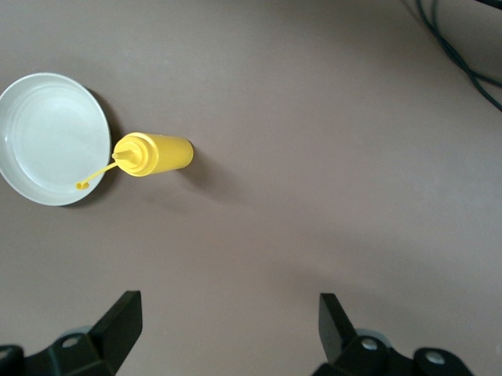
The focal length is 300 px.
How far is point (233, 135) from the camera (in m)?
0.448
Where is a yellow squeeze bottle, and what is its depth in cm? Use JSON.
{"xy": [142, 154], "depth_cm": 31.5}
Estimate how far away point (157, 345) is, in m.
0.511
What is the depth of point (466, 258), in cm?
43.5
